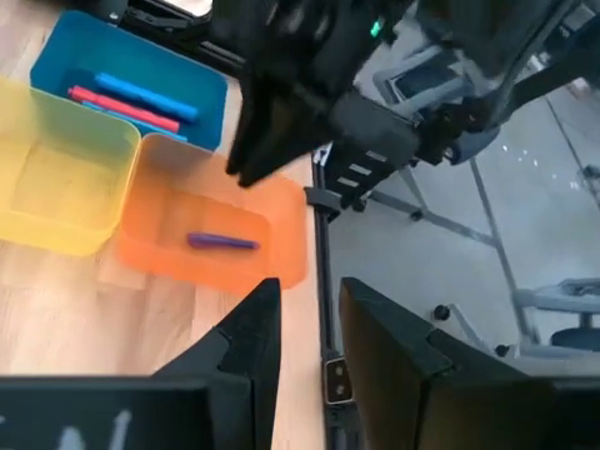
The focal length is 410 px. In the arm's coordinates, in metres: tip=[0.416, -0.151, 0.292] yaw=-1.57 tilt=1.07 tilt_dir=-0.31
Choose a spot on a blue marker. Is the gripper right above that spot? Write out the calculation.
Blue marker: at (150, 98)
Spot straight below the gripper: below the picture
Offset right in the picture ~ -0.046 m
Offset up in the picture ~ 0.359 m
Picture right, in the arm's axes = (cos(yaw), sin(yaw)) = (cos(-1.57), sin(-1.57)) = (0.001, -1.000)
Picture up, in the arm's axes = (-sin(yaw), cos(yaw)) = (1.000, 0.001)
Move = offset right * picture right + offset up * picture up = -0.046 * (0.001, -1.000) + 0.359 * (1.000, 0.001) = (0.359, 0.046) m
Goal = tip + move = (0.416, -0.151) + (0.359, 0.046) = (0.775, -0.105) m
Length of the move = sqrt(0.359**2 + 0.046**2) = 0.362 m
Lined up (within 0.02 m)? 0.362 >= 0.02, so no
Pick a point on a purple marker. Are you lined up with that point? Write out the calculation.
Purple marker: at (220, 241)
Spot straight below the gripper: below the picture
Offset right in the picture ~ 0.067 m
Offset up in the picture ~ 0.207 m
Picture right, in the arm's axes = (cos(yaw), sin(yaw)) = (cos(-1.57), sin(-1.57)) = (0.001, -1.000)
Picture up, in the arm's axes = (-sin(yaw), cos(yaw)) = (1.000, 0.001)
Move = offset right * picture right + offset up * picture up = 0.067 * (0.001, -1.000) + 0.207 * (1.000, 0.001) = (0.207, -0.067) m
Goal = tip + move = (0.416, -0.151) + (0.207, -0.067) = (0.623, -0.218) m
Length of the move = sqrt(0.207**2 + (-0.067)**2) = 0.218 m
Lined up (within 0.02 m)? 0.218 >= 0.02, so no
